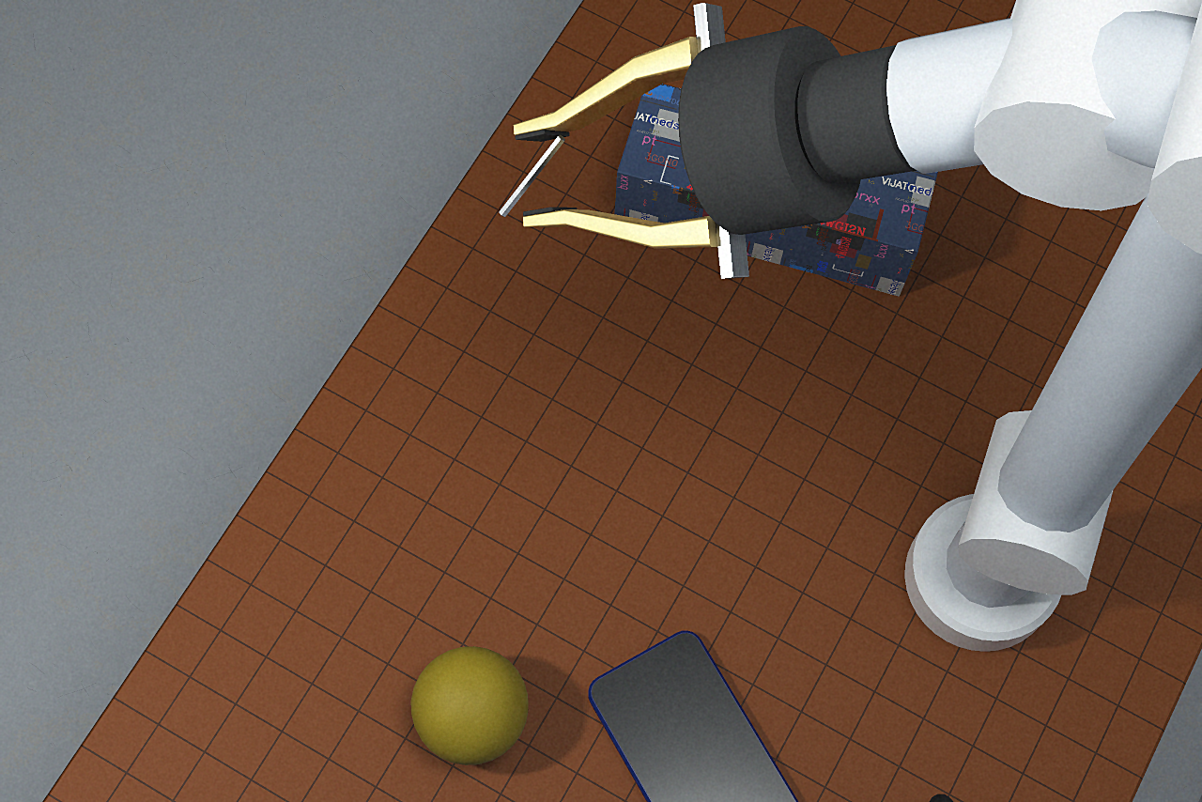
Can you see whether the spot at (131, 433) or the ball seen at (470, 705) is farther from the camera? Answer in a sentence. It's the spot at (131, 433).
Please tell me the depth of the spot at (889, 221) as seen from the camera. Report lengths in inches. Answer in a sentence. I'd estimate 43.2 inches.
how far away is the spot at (394, 700) from the camera in this shot
Report lengths in inches. Answer in a sentence. I'd estimate 41.5 inches.
Work out how far the spot at (1021, 387) is from the ball seen at (470, 705). Report lengths in inches. Tell me briefly. Just about 16.0 inches.
the depth at the spot at (933, 365)? Report lengths in inches. Tell me briefly. Around 44.7 inches.
Is it more than 100 inches from the camera to the spot at (1021, 387)? no
Depth reading at the spot at (904, 54)? Report lengths in inches. Answer in a sentence. The spot at (904, 54) sits about 26.8 inches away.
What's the depth of the spot at (919, 178) in this frame? Report lengths in inches. Tell me briefly. Depth: 43.6 inches.
